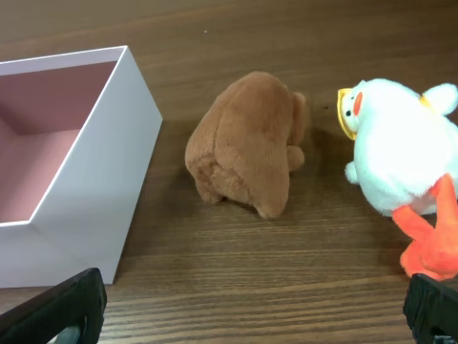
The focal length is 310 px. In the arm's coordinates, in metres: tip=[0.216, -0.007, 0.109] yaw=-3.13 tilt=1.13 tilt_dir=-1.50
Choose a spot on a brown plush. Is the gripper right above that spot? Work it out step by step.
Brown plush: at (243, 152)
Going straight down, the gripper lands: below the picture
Error right in the picture ≈ -0.020 m
Error up in the picture ≈ 0.111 m
Picture right, in the arm's axes = (cos(yaw), sin(yaw)) = (cos(-3.13), sin(-3.13)) = (-1.000, -0.012)
Picture up, in the arm's axes = (-sin(yaw), cos(yaw)) = (0.012, -1.000)
Move = error right * picture right + error up * picture up = -0.020 * (-1.000, -0.012) + 0.111 * (0.012, -1.000) = (0.021, -0.111) m
Target = tip + move = (0.216, -0.007) + (0.021, -0.111) = (0.237, -0.118) m
Length of the move = sqrt(0.021^2 + (-0.111)^2) = 0.113 m
Lined up (within 0.02 m)? 0.113 >= 0.02, so no
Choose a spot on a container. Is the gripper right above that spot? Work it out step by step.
Container: at (111, 182)
Going straight down, the gripper lands: below the picture
Error right in the picture ≈ -0.129 m
Error up in the picture ≈ 0.114 m
Picture right, in the arm's axes = (cos(yaw), sin(yaw)) = (cos(-3.13), sin(-3.13)) = (-1.000, -0.012)
Picture up, in the arm's axes = (-sin(yaw), cos(yaw)) = (0.012, -1.000)
Move = error right * picture right + error up * picture up = -0.129 * (-1.000, -0.012) + 0.114 * (0.012, -1.000) = (0.130, -0.112) m
Target = tip + move = (0.216, -0.007) + (0.130, -0.112) = (0.346, -0.119) m
Length of the move = sqrt(0.130^2 + (-0.112)^2) = 0.172 m
Lined up (within 0.02 m)? 0.172 >= 0.02, so no
